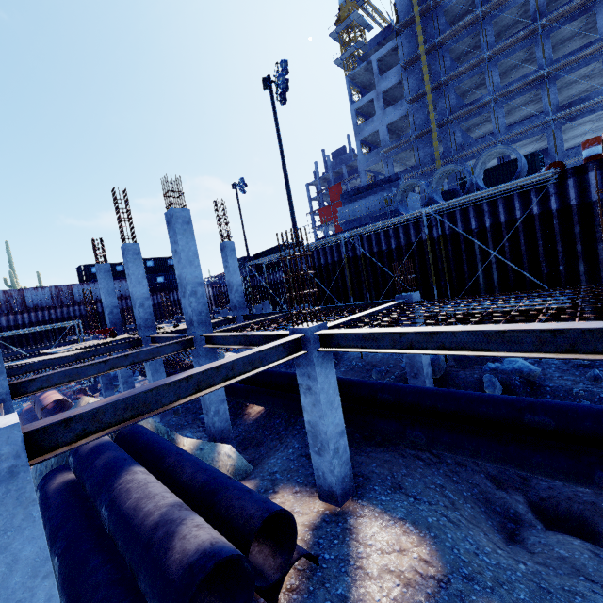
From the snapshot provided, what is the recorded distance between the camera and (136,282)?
1320cm

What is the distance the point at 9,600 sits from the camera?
2916mm

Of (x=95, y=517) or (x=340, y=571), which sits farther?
(x=95, y=517)

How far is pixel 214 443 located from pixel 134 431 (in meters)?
2.40

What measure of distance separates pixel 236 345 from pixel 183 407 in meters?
10.1

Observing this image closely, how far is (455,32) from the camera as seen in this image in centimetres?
3070

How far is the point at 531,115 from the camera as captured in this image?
112 ft

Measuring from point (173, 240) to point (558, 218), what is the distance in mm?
13017

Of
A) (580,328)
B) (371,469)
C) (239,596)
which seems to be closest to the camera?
(580,328)

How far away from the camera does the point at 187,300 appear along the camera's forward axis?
384 inches

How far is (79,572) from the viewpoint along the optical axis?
180 inches

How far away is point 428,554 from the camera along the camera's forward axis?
16.6 ft

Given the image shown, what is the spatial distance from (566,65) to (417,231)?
27108mm

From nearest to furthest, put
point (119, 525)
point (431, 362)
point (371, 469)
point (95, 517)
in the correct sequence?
point (119, 525) → point (95, 517) → point (371, 469) → point (431, 362)

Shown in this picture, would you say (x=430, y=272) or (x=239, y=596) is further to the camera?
(x=430, y=272)

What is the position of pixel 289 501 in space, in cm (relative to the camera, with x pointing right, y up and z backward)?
(-28, -469, -707)

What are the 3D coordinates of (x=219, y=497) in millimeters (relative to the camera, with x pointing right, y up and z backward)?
(-1369, -3263, -5008)

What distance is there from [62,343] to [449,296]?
27.0 meters

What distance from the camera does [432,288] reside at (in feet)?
44.7

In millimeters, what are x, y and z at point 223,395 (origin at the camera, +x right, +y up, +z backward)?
(-2630, -3173, -10203)

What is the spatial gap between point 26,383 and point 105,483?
134 inches

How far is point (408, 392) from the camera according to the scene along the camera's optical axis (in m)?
7.59

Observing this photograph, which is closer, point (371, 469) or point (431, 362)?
point (371, 469)
